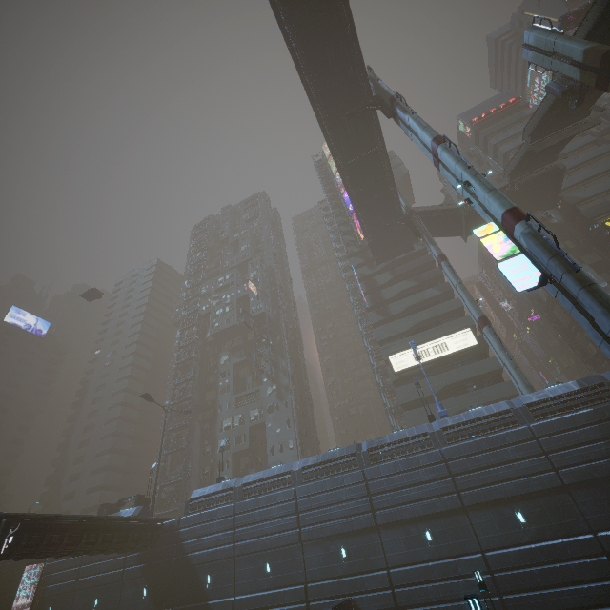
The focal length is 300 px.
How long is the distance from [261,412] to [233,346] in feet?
49.9

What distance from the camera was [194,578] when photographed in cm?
2489

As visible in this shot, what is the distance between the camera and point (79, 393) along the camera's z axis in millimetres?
70625

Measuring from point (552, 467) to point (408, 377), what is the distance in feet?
63.1

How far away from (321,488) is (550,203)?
144 ft

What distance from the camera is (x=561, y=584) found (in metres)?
16.5

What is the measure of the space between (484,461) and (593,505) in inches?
217

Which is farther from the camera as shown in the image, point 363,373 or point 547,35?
point 363,373

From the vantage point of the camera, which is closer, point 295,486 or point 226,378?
point 295,486

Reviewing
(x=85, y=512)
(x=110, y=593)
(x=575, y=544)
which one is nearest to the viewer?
(x=575, y=544)

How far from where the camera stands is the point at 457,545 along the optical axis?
19219 mm

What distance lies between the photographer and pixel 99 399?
220ft

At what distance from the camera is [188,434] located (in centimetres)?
4762

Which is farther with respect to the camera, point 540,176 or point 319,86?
point 540,176

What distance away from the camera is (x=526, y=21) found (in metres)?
69.4

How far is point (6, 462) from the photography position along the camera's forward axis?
66188 mm

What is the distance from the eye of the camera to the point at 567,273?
41.9ft

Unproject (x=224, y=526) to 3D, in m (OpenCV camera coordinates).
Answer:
(-6.83, 18.80, 25.88)

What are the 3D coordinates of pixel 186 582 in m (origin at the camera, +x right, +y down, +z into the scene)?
(-9.71, 22.74, 24.97)

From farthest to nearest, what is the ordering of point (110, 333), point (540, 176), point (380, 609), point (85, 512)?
point (110, 333)
point (85, 512)
point (540, 176)
point (380, 609)

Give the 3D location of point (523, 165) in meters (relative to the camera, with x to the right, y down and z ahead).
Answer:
(24.50, -15.64, 34.16)

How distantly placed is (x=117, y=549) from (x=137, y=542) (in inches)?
62.9

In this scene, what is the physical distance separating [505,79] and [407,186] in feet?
142
